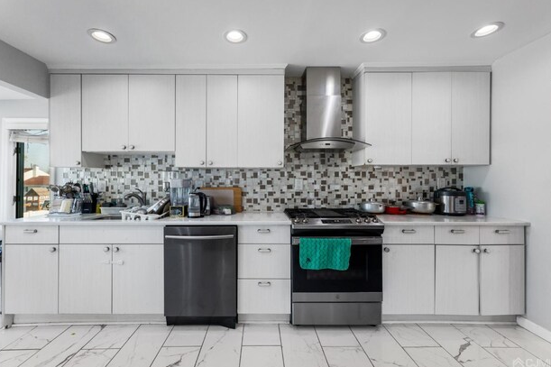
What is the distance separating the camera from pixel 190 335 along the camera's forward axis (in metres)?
2.22

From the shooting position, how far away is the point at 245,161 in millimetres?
2698

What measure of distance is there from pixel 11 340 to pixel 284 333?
2.10m

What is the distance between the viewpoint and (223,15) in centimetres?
191

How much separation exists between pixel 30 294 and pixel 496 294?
12.8 feet

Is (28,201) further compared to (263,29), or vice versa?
(28,201)

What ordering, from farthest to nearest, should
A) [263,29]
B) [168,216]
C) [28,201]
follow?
[28,201]
[168,216]
[263,29]

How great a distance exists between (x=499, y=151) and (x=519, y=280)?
113cm

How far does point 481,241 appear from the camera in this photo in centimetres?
235

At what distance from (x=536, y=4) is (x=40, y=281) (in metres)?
4.17

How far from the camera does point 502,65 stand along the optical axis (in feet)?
8.35

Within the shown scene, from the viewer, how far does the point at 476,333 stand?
2269 millimetres

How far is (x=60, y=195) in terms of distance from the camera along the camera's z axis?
2860 mm

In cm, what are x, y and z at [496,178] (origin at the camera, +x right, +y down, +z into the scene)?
(207, -4, 263)

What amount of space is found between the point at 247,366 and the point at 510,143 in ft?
9.18

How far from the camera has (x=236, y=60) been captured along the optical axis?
8.47 ft

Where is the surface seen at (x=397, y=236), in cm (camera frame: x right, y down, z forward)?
(103, 45, 238)

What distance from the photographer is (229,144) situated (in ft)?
8.82

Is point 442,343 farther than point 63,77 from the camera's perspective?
No

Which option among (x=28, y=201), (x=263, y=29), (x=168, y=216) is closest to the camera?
(x=263, y=29)

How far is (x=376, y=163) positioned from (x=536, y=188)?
1221 mm

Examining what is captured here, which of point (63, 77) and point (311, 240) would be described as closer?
point (311, 240)

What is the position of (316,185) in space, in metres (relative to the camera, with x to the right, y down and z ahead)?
(0.45, 0.02, 3.03)
